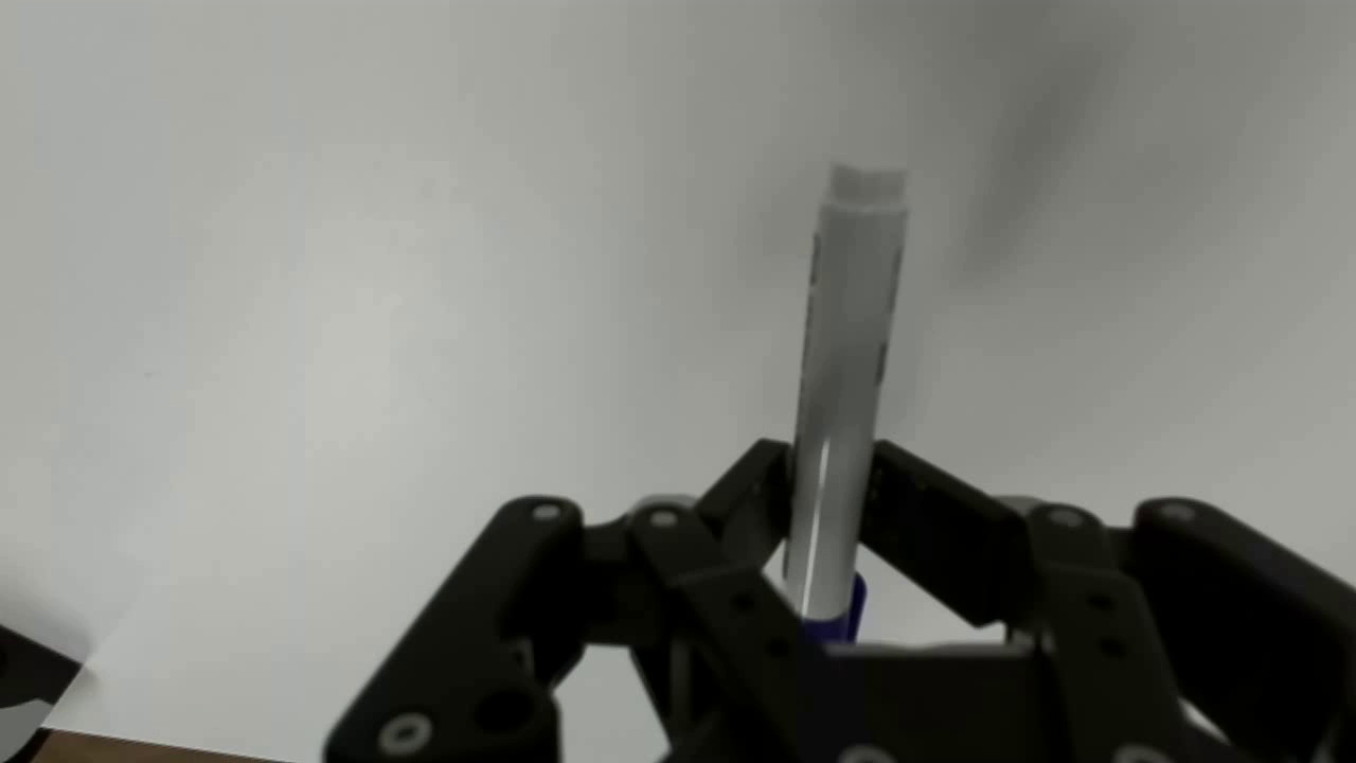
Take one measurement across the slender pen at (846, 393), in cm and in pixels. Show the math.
Real size ≈ 1.5 cm
Edge pixels: (800, 388), (880, 398)
Size in pixels = √((880 - 800)² + (398 - 388)²) = 81 px
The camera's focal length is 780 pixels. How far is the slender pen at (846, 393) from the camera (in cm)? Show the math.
Distance from the camera = focal length × real size / size in pixels = 780 × 1.5 / 81 = 14.4 cm
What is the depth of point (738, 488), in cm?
13.9
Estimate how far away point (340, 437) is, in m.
0.298
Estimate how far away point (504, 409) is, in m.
0.288
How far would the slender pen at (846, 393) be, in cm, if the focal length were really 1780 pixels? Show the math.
Distance from the camera = focal length × real size / size in pixels = 1780 × 1.5 / 81 = 33.0 cm
